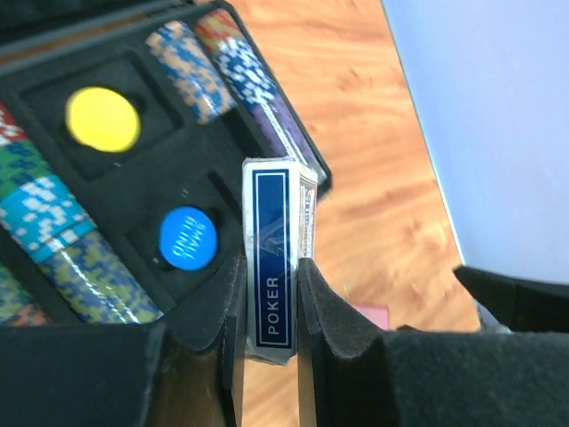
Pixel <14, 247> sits 22 centimetres from the camera.
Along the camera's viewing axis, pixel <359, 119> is 56 centimetres out.
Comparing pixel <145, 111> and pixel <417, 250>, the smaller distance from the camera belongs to pixel <145, 111>.
